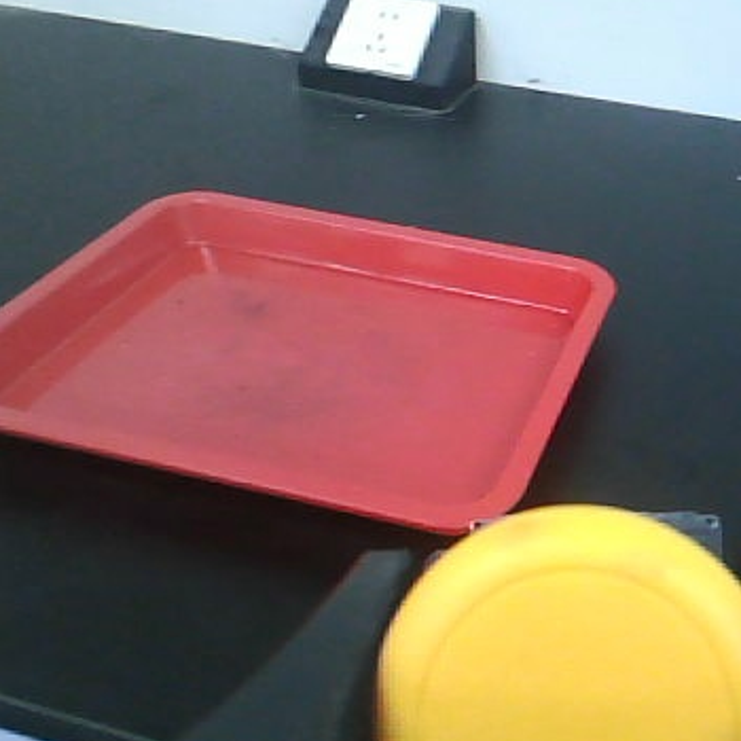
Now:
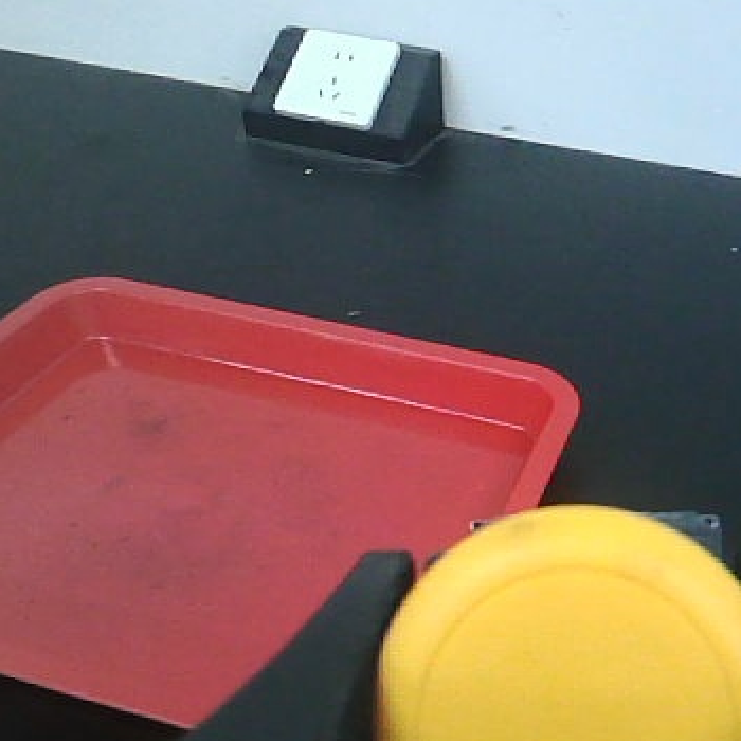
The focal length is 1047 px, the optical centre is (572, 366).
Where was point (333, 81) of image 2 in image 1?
[380, 37]
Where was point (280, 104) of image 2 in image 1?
[331, 58]
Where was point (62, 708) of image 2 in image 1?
[211, 501]
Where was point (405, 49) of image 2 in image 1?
[444, 9]
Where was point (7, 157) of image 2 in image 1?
[91, 104]
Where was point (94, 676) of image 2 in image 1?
[243, 466]
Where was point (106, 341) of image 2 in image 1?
[204, 245]
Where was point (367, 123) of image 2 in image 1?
[410, 74]
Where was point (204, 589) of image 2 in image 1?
[313, 422]
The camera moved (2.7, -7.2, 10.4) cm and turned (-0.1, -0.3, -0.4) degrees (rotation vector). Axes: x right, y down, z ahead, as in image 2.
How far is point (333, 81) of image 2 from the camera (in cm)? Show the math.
In image 1: (380, 37)
Lens distortion: small
Corrected for the turn = (380, 37) rotated by (0.1, 0.3, 0.4) degrees = (388, 34)
Disparity in x = 388 - 333 = 55 px
Pixels from centre = 388 - 572 = -184 px
Depth = (focal length * move right - pixels from centre * move ahead) / disparity = (1047 * 2.7 - (-184) * 10.4) / 55 = (2826.9 - (-1913.6)) / 55 = 4740.5 / 55 = 86.2 cm
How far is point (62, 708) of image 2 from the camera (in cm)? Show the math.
In image 1: (211, 501)
Lens distortion: small
Corrected for the turn = (211, 501) rotated by (0.1, 0.3, 0.4) degrees = (216, 496)
Disparity in y = 496 - 708 = -212 px
Pixels from centre = 496 - 366 = 130 px
Depth = (focal length * move down - pixels from centre * move ahead) / disparity = (1047 * (-7.2) - 130 * 10.4) / (-212) = (-7538.4 - 1352) / (-212) = -8890.4 / (-212) = 41.9 cm
